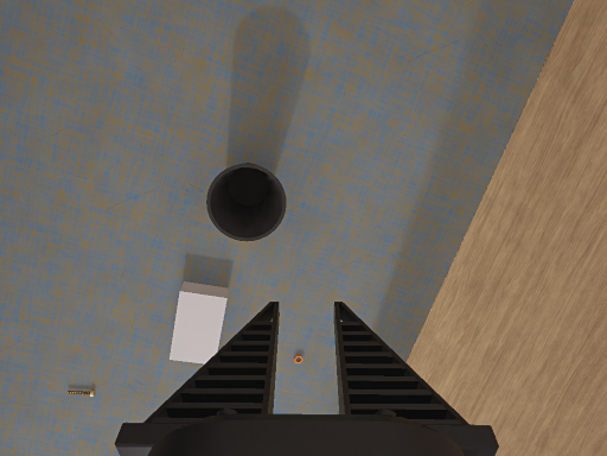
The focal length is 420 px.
From where the picture was taken, the cup seen at (246, 202) is about 43.6 cm away.
Out of the bolt seen at (82, 392) and point (135, 12), closest to the camera is point (135, 12).
The camera's distance to the block seen at (198, 322) comes out to 44.4 cm.
Of the pair point (560, 192) and point (177, 227), the one farther out is point (560, 192).
Looking through the camera, point (481, 234) is about 118.3 cm away.
Looking through the camera, point (464, 198) is about 46.7 cm away.
In camera coordinates, point (582, 449) has a depth of 145.1 cm.
